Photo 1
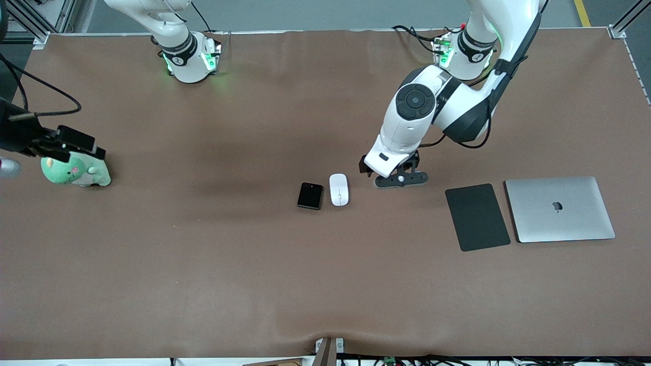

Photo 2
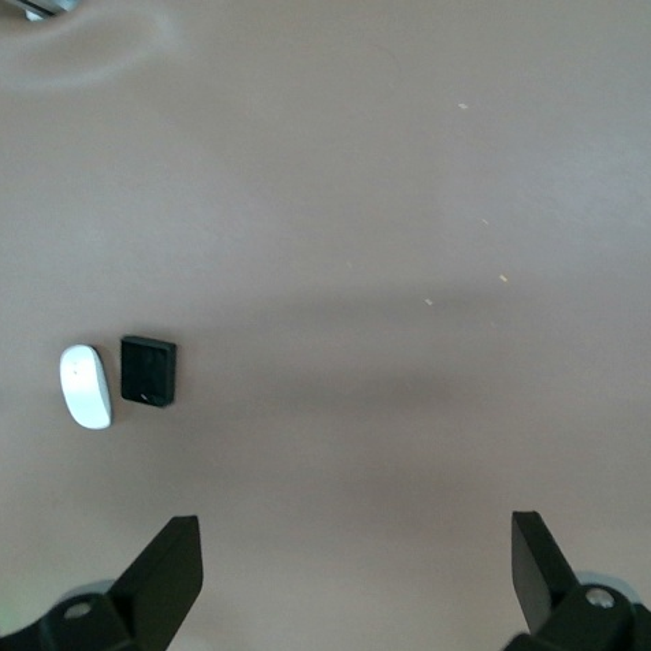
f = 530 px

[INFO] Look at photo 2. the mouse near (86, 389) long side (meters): 0.11
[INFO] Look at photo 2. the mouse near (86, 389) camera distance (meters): 0.69
